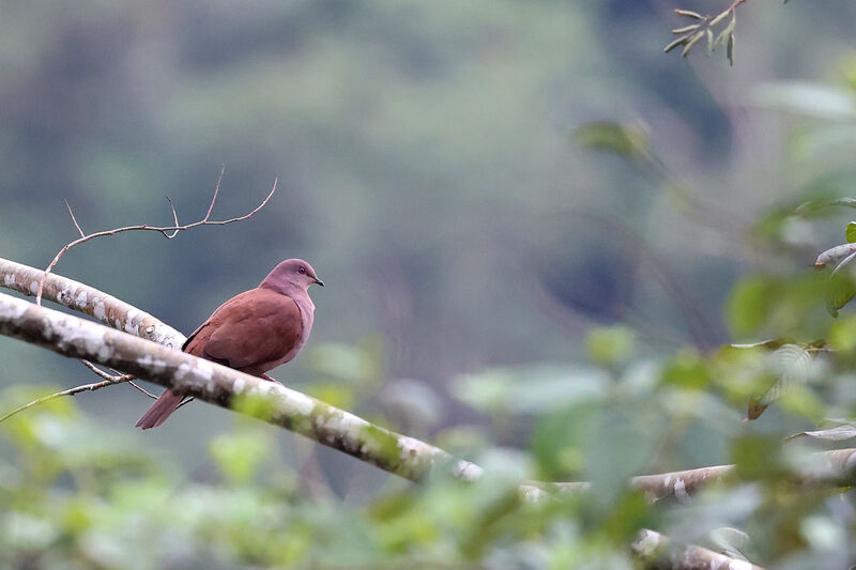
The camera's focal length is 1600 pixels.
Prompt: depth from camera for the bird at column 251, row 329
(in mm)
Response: Approximately 1859 millimeters.

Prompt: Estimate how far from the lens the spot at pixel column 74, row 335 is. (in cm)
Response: Approximately 127.7 centimeters.

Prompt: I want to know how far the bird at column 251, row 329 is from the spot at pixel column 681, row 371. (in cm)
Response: Approximately 97.6 centimeters.

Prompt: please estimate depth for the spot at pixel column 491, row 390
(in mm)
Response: Approximately 992 millimeters.

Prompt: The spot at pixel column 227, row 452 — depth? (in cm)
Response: Approximately 99.4 centimeters.

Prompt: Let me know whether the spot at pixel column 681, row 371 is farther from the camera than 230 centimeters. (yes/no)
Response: No.

